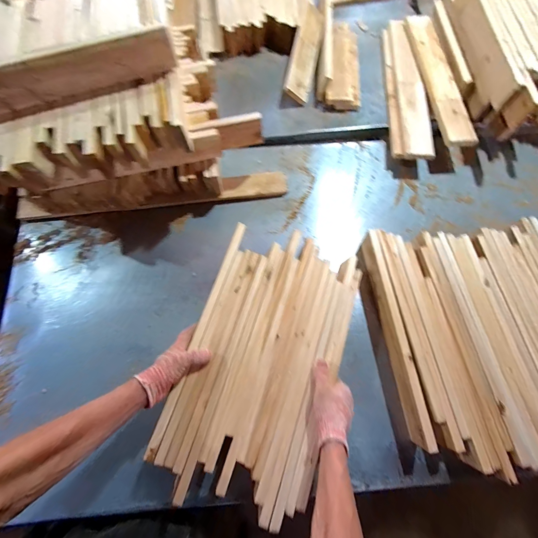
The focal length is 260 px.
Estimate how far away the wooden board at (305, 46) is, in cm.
84.8
